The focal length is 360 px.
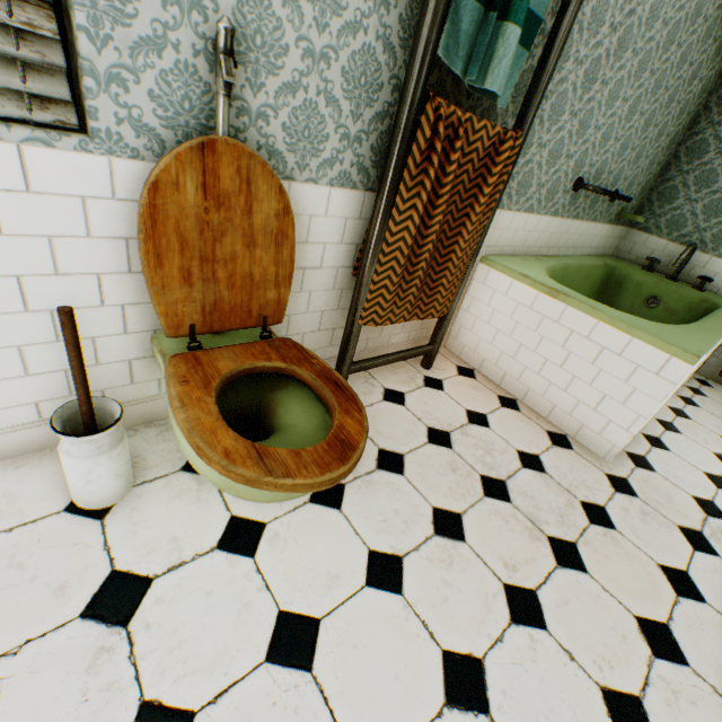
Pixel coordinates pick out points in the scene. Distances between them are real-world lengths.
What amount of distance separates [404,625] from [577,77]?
320cm

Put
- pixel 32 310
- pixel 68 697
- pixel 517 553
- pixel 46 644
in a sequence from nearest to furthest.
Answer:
pixel 68 697
pixel 46 644
pixel 32 310
pixel 517 553

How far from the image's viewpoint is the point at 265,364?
4.77 ft

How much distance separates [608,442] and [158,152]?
9.33ft

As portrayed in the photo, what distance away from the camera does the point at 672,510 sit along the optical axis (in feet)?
7.01

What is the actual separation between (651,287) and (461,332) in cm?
278

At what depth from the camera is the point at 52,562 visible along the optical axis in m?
1.20

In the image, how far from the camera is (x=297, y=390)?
1.59 m

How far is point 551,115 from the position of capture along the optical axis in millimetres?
2373

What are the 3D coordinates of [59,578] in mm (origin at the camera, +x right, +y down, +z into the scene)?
(-976, 703, 1168)

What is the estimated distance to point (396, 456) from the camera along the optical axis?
197 cm

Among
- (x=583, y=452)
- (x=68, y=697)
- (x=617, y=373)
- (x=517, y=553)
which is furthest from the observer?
(x=583, y=452)

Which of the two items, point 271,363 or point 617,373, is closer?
point 271,363

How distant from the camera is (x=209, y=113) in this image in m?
1.24

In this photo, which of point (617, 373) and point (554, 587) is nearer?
point (554, 587)

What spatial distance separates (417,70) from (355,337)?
122 centimetres

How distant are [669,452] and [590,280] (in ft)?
6.92

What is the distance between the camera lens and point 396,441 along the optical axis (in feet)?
6.79

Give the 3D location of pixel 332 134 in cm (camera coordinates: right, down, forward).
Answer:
(-12, -97, 155)

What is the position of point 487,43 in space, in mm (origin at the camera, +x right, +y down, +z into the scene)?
(534, -1335, 1518)

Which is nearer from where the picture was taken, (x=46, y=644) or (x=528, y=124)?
(x=46, y=644)

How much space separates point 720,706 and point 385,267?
217 centimetres

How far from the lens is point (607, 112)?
2.76m
